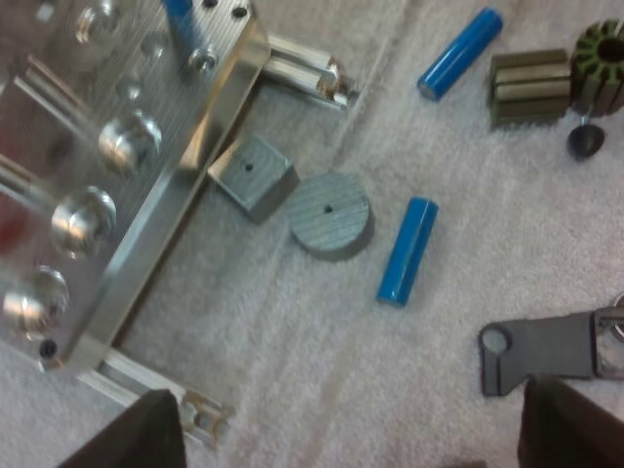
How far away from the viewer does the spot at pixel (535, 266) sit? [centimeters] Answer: 34.8 cm
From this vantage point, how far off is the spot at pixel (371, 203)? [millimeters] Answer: 379 mm
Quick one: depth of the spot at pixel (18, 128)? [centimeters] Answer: 37.4 cm
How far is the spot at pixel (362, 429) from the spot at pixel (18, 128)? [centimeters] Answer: 28.0 cm
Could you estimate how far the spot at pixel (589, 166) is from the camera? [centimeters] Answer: 35.8 cm
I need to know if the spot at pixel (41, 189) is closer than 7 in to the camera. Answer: No
